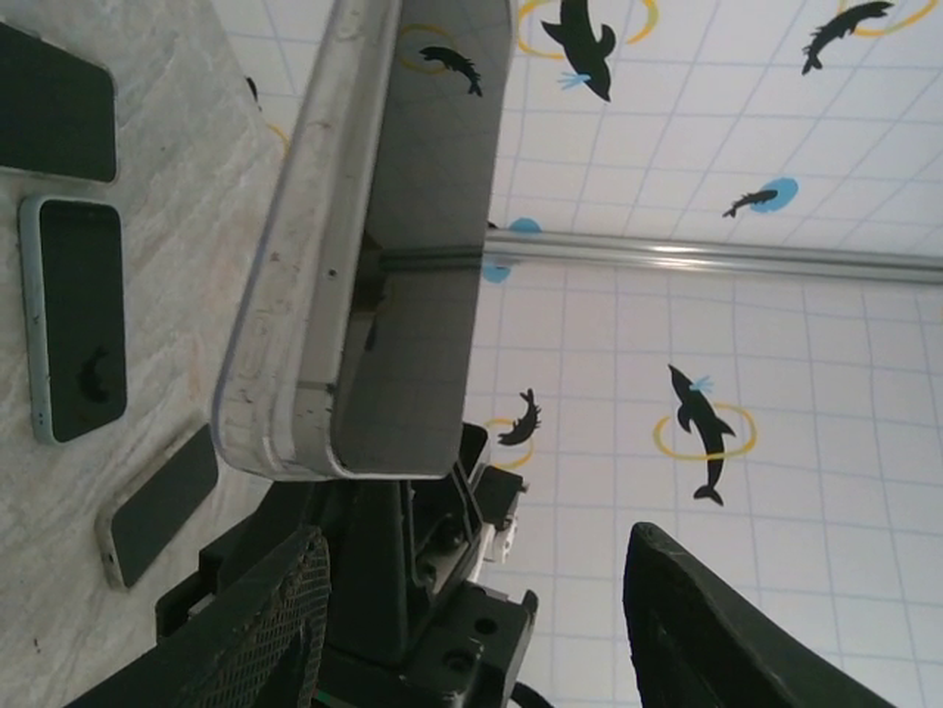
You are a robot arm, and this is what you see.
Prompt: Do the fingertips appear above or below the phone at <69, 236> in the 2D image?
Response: below

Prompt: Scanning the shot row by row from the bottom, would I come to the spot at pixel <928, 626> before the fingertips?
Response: yes

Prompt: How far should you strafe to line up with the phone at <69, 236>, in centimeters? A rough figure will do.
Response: 24 cm to the left

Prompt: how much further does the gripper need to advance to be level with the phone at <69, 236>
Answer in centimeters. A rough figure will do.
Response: about 26 cm

